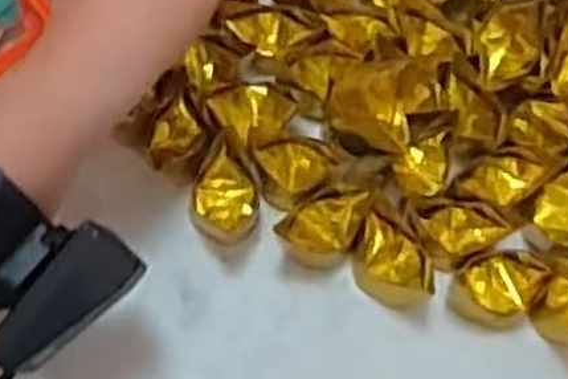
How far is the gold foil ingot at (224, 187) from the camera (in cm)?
52.3
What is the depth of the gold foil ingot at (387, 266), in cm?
51.3
